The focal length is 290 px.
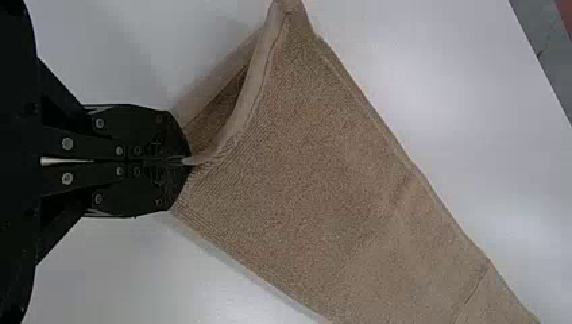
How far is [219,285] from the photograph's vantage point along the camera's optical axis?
23.0 cm

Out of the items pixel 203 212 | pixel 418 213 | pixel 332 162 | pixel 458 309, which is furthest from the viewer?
pixel 458 309

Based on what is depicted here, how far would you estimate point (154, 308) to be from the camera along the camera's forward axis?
0.696 ft

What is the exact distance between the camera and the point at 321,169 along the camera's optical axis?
256 mm

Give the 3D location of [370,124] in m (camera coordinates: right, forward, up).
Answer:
(0.075, 0.262, 0.032)

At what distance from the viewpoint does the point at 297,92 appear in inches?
9.23

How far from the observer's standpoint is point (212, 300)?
0.230 m

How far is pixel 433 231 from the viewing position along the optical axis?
31.8 cm

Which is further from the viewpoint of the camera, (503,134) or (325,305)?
(503,134)

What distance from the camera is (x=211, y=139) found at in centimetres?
20.9

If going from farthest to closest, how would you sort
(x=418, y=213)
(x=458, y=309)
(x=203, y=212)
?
(x=458, y=309)
(x=418, y=213)
(x=203, y=212)

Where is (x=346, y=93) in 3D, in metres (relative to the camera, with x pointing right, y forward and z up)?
(0.051, 0.248, 0.057)

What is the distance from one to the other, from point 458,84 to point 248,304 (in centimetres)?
29.4

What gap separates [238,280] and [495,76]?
0.342m

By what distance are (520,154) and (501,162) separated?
0.036 m

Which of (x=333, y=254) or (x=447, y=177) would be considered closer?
(x=333, y=254)

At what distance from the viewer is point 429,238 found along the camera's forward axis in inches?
12.53

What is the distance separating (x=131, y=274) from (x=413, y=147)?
10.49 inches

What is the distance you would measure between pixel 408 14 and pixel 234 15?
161 mm

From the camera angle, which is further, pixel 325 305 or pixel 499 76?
pixel 499 76

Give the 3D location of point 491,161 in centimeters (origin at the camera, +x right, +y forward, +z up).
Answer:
(24.2, 34.0, -0.1)

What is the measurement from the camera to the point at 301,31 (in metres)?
0.223

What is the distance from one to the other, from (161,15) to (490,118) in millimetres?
345
